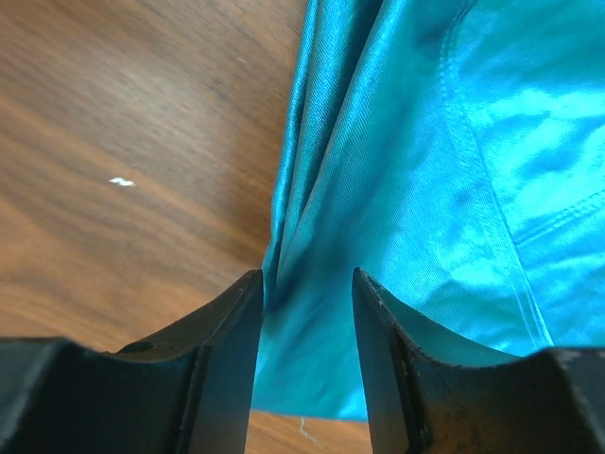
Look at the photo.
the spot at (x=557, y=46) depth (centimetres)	13
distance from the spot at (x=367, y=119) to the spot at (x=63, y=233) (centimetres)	13
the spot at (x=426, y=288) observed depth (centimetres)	18
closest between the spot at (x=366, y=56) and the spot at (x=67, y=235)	spot at (x=366, y=56)
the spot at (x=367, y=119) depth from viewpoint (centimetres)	13
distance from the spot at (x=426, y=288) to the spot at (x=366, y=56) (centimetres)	11
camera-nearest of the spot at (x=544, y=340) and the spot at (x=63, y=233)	spot at (x=63, y=233)
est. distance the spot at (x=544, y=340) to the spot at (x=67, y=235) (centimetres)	24
